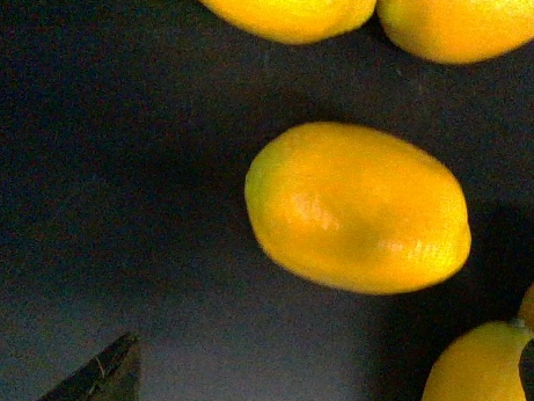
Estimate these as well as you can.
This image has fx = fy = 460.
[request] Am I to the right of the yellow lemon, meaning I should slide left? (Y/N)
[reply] N
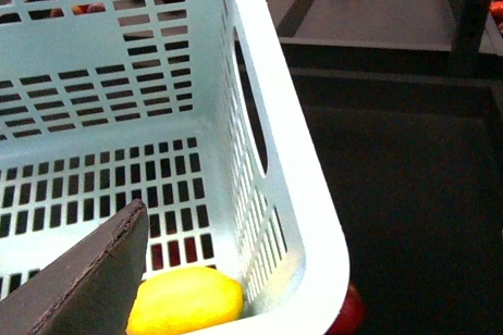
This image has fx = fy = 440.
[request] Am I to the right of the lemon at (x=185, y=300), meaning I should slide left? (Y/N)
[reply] Y
